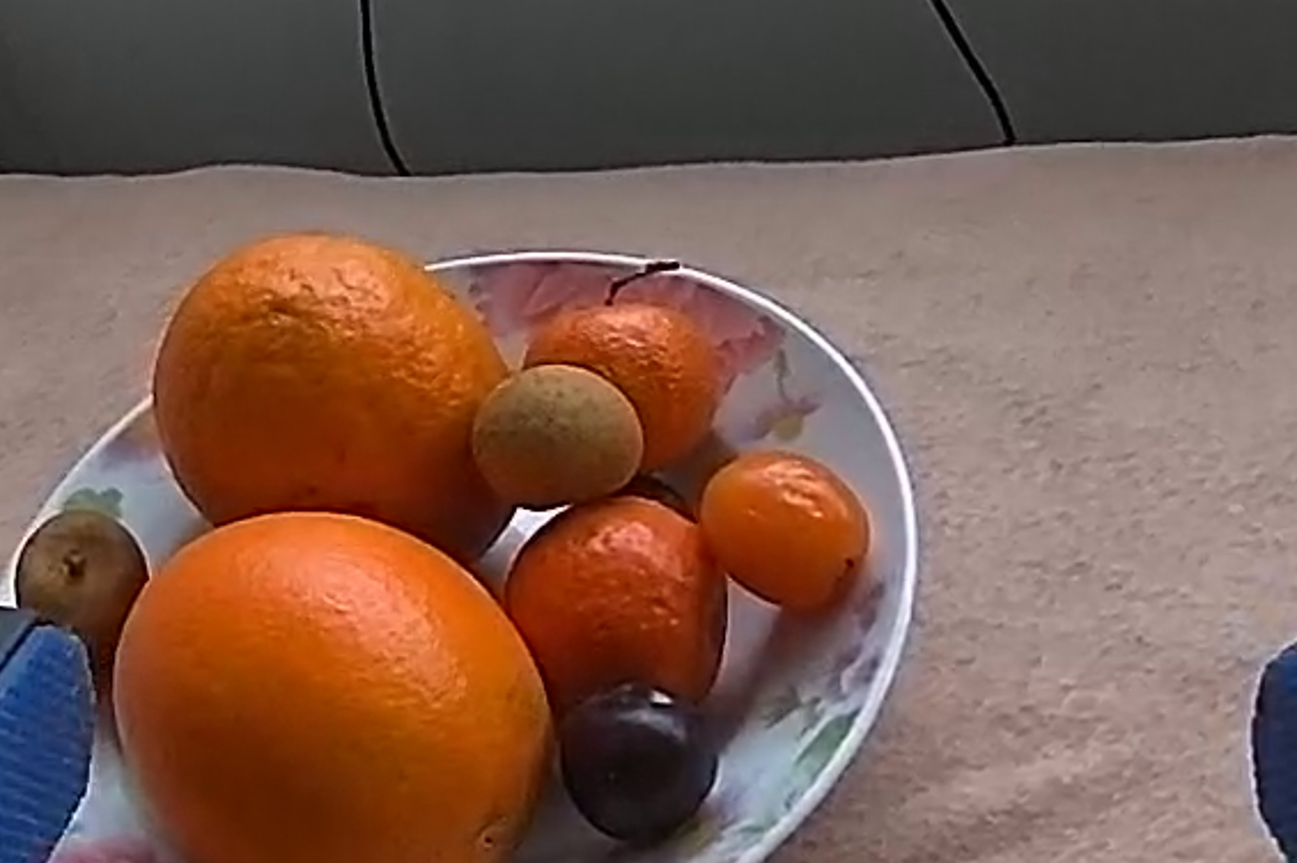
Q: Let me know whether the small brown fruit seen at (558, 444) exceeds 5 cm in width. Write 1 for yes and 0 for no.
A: 0
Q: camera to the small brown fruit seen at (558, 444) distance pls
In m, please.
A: 0.230 m.
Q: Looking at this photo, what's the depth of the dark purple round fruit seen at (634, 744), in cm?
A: 19.6 cm, roughly.
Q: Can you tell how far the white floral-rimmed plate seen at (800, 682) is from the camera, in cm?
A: Roughly 21.9 cm.
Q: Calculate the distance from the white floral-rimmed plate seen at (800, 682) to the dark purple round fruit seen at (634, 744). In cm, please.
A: Roughly 3.5 cm.
